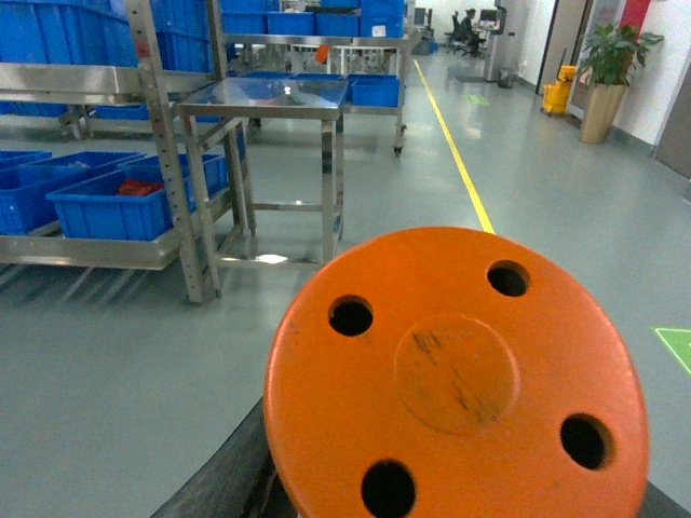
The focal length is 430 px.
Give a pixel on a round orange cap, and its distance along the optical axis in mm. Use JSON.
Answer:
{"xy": [459, 378], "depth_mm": 74}

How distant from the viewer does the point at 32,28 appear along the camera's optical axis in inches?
45.45

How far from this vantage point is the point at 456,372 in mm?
75

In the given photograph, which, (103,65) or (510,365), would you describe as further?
(103,65)

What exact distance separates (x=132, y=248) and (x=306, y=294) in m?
1.593

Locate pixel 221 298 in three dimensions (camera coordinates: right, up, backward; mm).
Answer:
(-558, -124, -1835)

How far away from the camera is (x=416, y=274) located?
0.280 feet

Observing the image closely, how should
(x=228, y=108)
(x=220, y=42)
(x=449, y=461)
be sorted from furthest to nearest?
1. (x=220, y=42)
2. (x=228, y=108)
3. (x=449, y=461)

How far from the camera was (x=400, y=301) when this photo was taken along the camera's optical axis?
8.3cm

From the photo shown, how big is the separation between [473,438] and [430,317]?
0.072 ft

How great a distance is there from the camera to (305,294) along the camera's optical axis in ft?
0.279

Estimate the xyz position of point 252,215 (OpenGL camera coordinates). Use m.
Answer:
(-0.531, 0.281, -2.268)

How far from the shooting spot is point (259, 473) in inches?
3.01

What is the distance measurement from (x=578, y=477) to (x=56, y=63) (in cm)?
153.3

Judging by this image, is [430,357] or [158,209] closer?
[430,357]

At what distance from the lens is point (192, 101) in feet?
4.769

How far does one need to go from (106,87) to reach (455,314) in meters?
1.420

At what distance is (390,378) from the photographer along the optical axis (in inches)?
2.99
